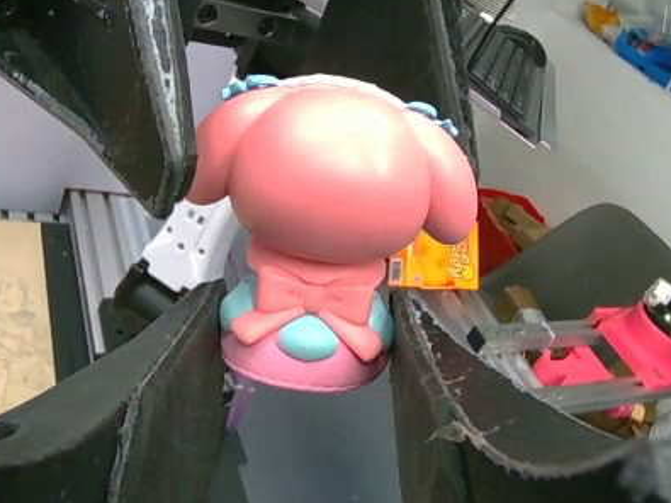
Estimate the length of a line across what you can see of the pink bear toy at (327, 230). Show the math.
Physical size ≈ 6.0 cm
Opposite edges: (303, 389), (351, 80)
Size in the image = √((351 − 303)² + (389 − 80)²) = 313 px
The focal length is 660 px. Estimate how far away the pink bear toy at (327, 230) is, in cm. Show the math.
Depth = focal length × physical size ÷ size in the image = 660 × 6.0 ÷ 313 = 12.7 cm
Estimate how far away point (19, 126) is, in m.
0.766
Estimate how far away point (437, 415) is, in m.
0.078
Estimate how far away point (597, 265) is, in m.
1.550
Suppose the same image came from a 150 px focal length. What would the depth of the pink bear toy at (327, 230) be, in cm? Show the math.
Depth = focal length × physical size ÷ size in the image = 150 × 6.0 ÷ 313 = 2.9 cm
